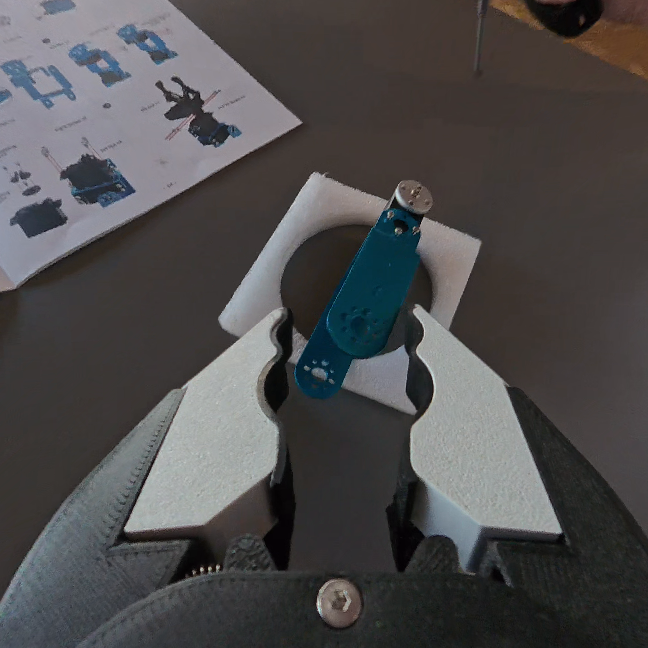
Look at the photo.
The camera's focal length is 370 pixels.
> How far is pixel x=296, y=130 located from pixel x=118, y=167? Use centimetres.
Estimated: 12.2 centimetres.
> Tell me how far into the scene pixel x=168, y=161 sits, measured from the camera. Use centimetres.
26.4 centimetres, roughly.
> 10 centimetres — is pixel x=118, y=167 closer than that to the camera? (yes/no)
No
